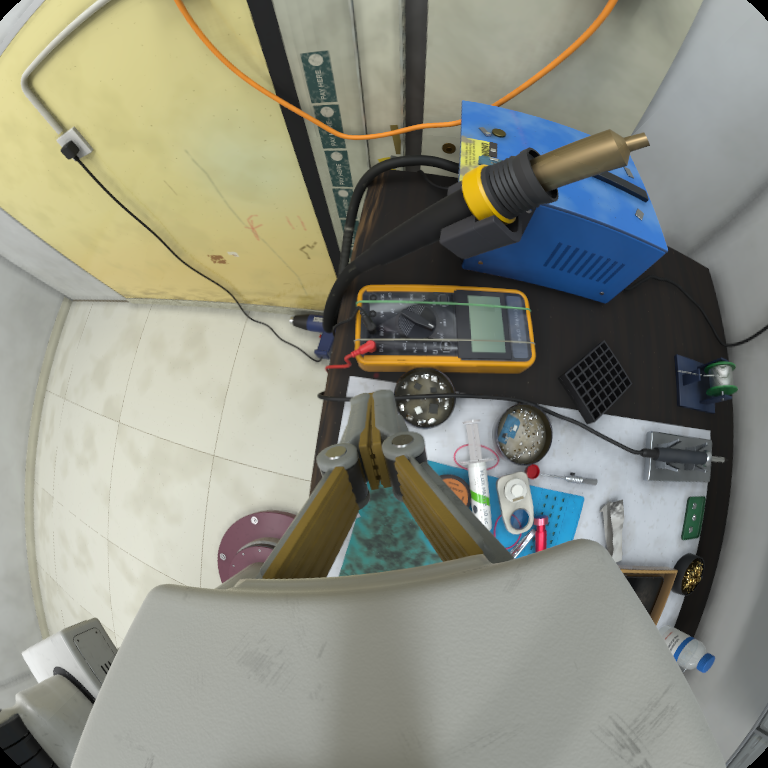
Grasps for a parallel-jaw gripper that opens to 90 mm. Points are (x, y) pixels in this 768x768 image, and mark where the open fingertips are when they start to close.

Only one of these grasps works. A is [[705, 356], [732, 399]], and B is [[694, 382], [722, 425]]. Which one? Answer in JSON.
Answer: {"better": "A", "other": "misses"}

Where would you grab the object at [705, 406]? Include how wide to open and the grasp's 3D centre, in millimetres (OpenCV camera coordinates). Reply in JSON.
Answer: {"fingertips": [[711, 353], [716, 406]], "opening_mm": 77, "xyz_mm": [455, -6, 268]}

